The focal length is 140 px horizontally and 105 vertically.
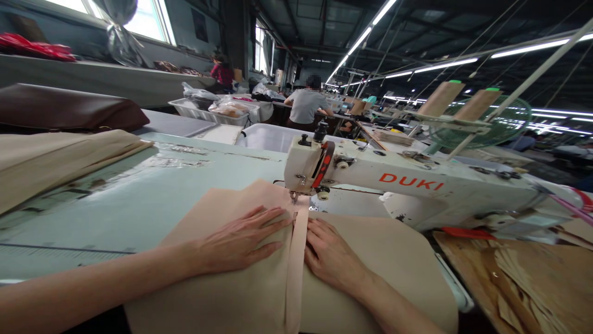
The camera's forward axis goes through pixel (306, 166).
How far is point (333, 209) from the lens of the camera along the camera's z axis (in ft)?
1.193

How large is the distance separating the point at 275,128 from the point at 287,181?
1080 millimetres

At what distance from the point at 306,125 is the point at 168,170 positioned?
5.272 ft

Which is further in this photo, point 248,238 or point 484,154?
point 484,154

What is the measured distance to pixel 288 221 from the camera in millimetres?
294

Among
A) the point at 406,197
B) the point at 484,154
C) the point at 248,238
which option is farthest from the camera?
the point at 484,154

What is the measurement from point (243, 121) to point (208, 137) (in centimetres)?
78.4

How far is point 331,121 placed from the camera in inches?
85.38

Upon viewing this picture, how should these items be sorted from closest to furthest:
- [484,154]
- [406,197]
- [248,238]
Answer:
[248,238], [406,197], [484,154]

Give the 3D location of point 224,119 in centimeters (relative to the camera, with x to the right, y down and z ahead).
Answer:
(-75.0, -57.0, 131.0)

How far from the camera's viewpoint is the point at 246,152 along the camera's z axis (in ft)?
1.784

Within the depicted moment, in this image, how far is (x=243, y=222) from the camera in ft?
0.814

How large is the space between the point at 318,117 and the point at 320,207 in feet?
7.525

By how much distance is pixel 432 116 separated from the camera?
1.273ft

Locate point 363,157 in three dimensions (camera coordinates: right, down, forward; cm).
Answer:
(8.7, -1.7, 22.0)

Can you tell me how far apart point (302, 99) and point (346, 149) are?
1.602 meters

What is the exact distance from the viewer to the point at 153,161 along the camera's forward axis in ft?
1.290

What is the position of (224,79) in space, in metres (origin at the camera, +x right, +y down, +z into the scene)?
(-1.854, -2.591, 3.227)

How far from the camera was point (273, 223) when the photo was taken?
0.273m

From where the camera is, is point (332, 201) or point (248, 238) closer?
point (248, 238)

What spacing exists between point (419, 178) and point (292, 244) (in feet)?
0.856

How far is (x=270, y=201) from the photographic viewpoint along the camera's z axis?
339 millimetres
